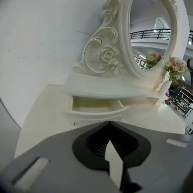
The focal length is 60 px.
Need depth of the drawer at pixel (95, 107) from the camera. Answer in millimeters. approx. 258mm
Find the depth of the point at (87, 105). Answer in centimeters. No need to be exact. approx. 26cm
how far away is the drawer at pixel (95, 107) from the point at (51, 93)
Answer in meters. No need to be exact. approx. 0.20m
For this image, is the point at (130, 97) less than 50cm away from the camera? yes
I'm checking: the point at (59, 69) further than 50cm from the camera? no
